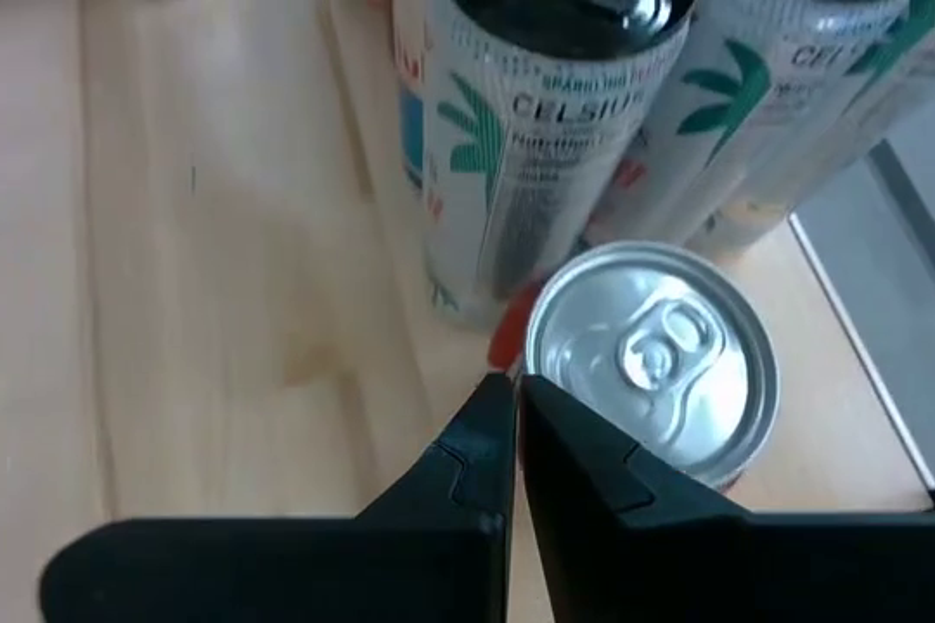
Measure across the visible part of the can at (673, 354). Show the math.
True size ≈ 5.4 cm
Edge pixels: (552, 277), (774, 418)
Size in the image = √((774 − 552)² + (418 − 277)²) = 263 px
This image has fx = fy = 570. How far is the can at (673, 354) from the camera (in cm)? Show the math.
Depth = focal length × true size / size in the image = 570 × 5.4 / 263 = 11.7 cm
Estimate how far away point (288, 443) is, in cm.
26.5
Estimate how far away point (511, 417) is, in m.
0.085
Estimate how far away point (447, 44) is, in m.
0.116
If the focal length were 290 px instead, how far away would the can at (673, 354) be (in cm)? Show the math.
Depth = focal length × true size / size in the image = 290 × 5.4 / 263 = 6.0 cm
